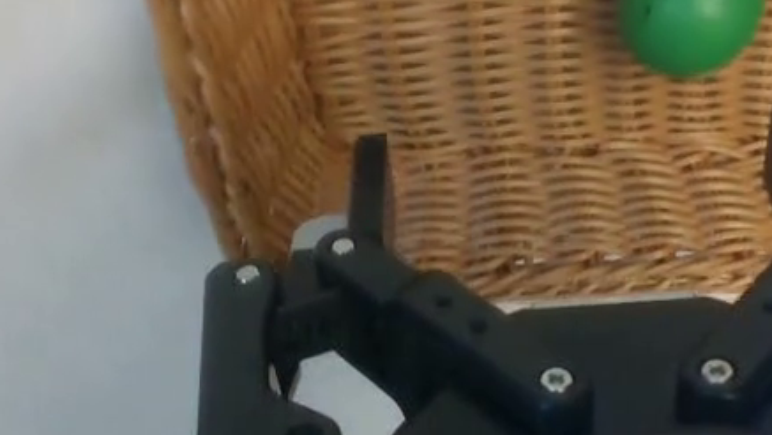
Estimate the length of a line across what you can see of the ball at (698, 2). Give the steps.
Actual size ≈ 4.3 cm
Edges: (619, 2), (764, 2)
Apparent size = 764 − 619 = 145 px
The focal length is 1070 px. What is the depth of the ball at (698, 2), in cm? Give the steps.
Distance from the camera = focal length × actual size ÷ apparent size = 1070 × 4.3 ÷ 145 = 31.7 cm
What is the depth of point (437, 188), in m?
0.39
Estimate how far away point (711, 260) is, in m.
0.37
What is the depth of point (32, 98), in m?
0.39
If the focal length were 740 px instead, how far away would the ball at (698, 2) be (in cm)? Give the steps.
Distance from the camera = focal length × actual size ÷ apparent size = 740 × 4.3 ÷ 145 = 21.9 cm
